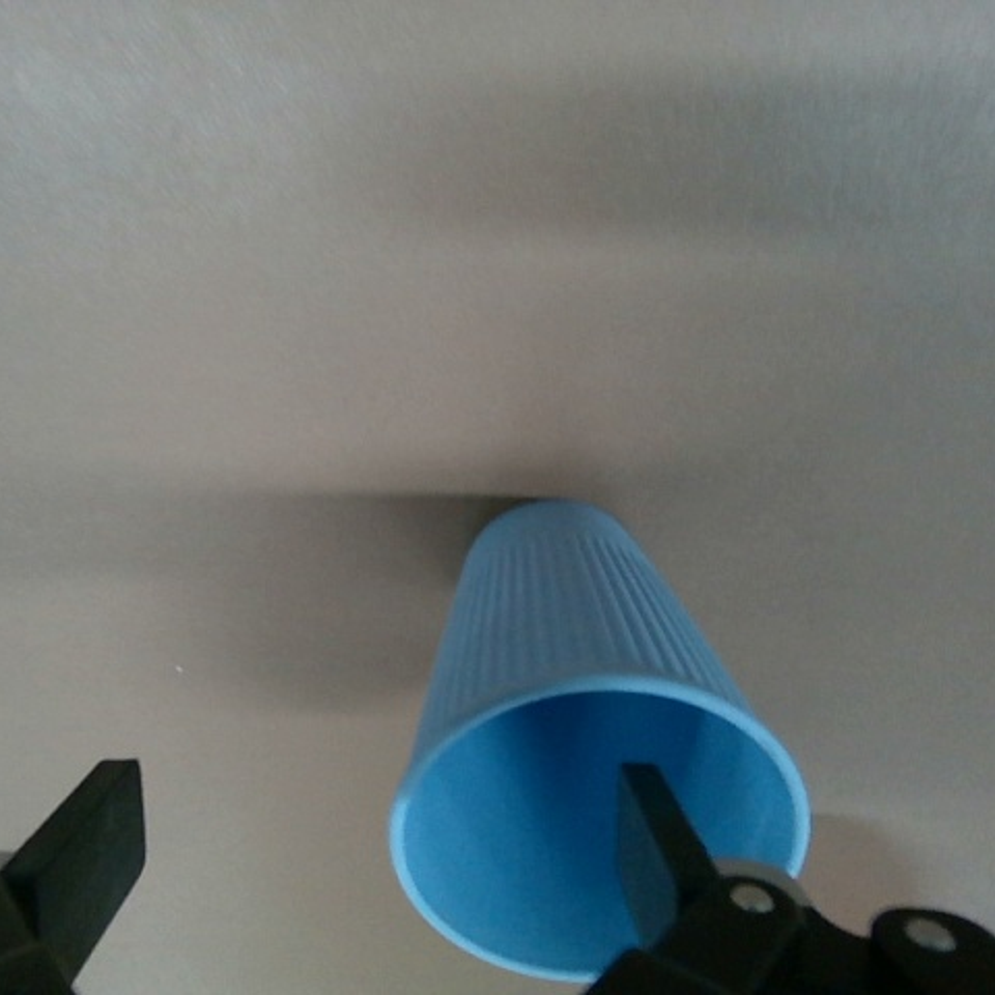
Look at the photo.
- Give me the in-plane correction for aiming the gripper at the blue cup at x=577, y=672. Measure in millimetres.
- right: 36mm, up: 35mm
